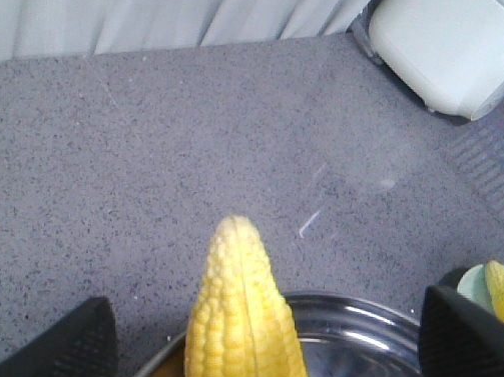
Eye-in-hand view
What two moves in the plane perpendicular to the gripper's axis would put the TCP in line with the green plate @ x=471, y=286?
To line the gripper up with the green plate @ x=471, y=286 in its own frame, it should move 0.196 metres right and 0.178 metres down.
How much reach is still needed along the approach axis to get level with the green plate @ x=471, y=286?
Along the tool axis, the green plate @ x=471, y=286 sits beyond the tool tip by 0.301 metres.
